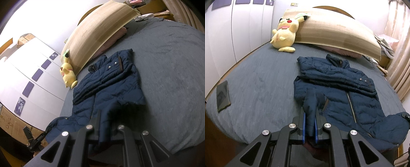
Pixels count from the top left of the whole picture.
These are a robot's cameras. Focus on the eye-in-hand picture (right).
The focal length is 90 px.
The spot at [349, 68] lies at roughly 49.5 centimeters from the camera.
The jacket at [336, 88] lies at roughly 34.4 centimeters from the camera.
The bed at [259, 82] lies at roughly 32.1 centimeters from the camera.
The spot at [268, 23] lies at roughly 140.9 centimeters from the camera.
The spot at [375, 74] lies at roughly 65.6 centimeters from the camera.
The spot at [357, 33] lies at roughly 55.7 centimeters from the camera.
